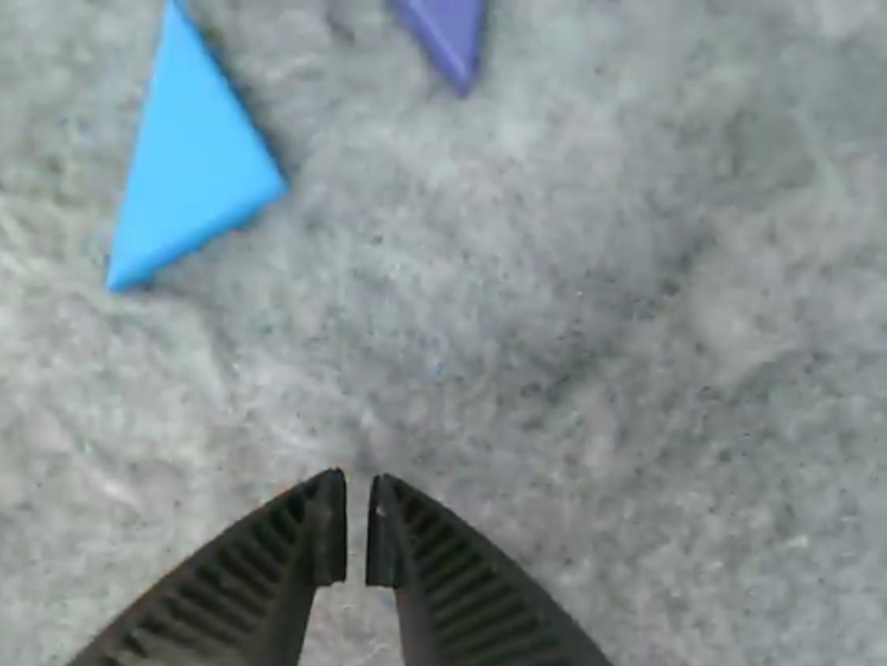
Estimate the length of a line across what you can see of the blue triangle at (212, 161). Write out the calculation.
Physical size ~ 2.4 cm
Opposite edges: (135, 144), (282, 177)
Apparent size = sqrt((282 - 135)**2 + (177 - 144)**2) = 151 px
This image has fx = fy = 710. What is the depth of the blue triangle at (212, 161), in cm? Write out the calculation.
Depth = focal length * physical size / apparent size = 710 * 2.4 / 151 = 11.3 cm
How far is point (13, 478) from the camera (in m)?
0.13
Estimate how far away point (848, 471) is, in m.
0.14
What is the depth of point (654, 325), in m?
0.14
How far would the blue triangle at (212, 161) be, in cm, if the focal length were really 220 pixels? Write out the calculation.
Depth = focal length * physical size / apparent size = 220 * 2.4 / 151 = 3.5 cm
